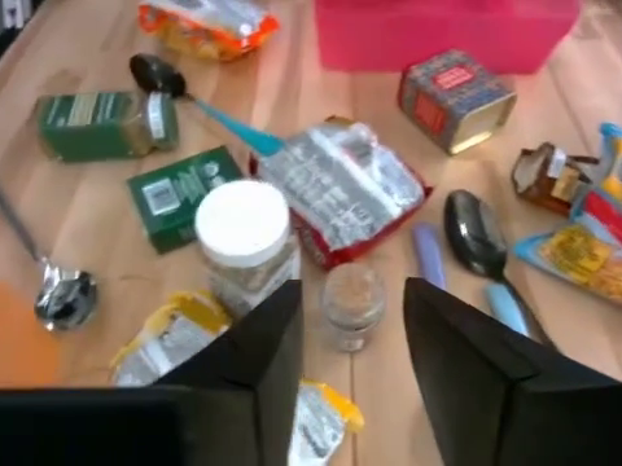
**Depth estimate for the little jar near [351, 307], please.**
23.5cm

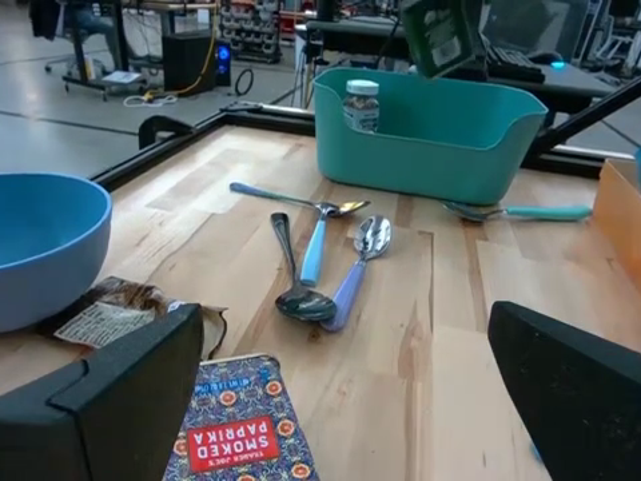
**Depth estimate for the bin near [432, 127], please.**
65.2cm

